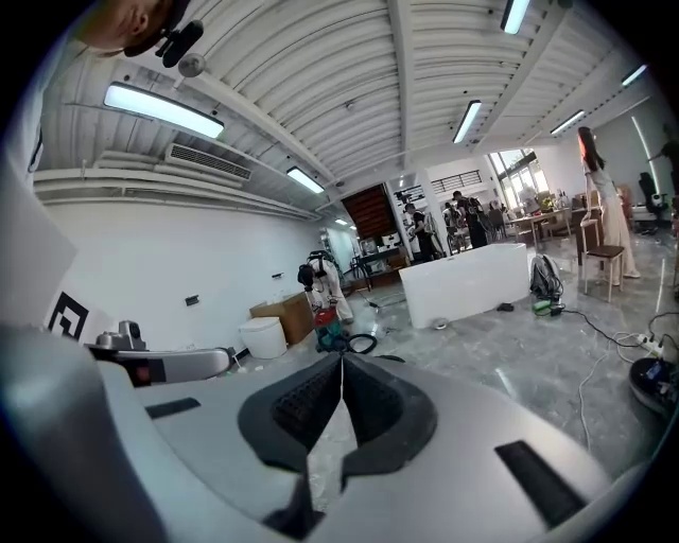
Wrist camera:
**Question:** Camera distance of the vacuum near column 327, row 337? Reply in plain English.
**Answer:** I'd estimate 1.69 m.

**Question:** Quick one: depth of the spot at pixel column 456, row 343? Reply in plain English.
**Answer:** Around 1.13 m.

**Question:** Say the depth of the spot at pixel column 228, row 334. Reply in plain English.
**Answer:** I'd estimate 2.02 m.

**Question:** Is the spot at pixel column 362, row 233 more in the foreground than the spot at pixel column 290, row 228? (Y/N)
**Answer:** N

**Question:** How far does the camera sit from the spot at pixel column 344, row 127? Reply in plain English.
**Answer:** I'd estimate 1.97 m.

